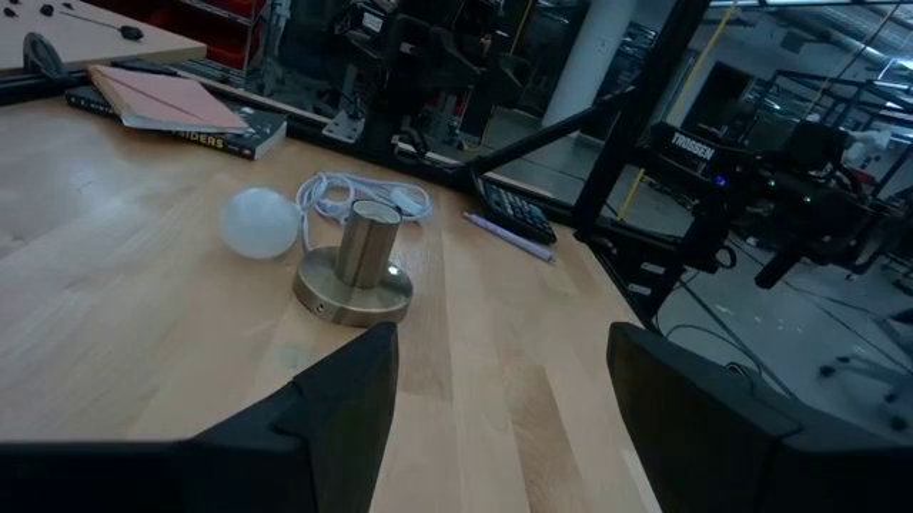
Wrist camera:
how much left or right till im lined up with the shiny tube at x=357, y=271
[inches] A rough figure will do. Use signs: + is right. -4
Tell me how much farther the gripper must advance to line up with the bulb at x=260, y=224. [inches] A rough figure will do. 10
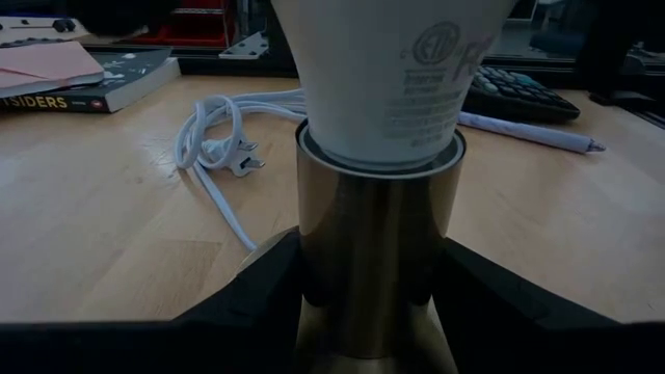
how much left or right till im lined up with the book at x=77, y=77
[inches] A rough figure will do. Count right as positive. -10
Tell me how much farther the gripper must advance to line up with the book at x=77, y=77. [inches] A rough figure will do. 9
